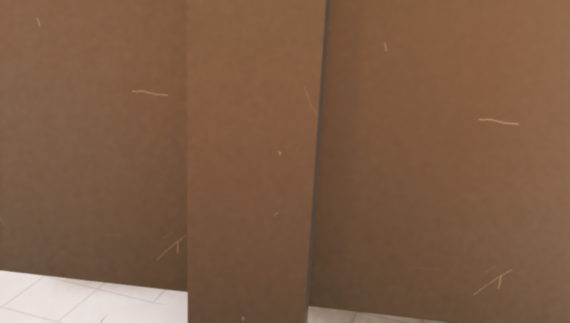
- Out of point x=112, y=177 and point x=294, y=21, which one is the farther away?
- point x=112, y=177
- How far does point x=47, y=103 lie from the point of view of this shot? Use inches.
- roughly 12.3 inches
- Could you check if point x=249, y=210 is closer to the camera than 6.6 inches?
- no
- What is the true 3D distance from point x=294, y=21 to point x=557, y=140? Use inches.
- roughly 5.0 inches
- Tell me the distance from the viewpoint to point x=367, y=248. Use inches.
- roughly 12.4 inches
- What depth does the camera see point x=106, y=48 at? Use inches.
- roughly 11.8 inches
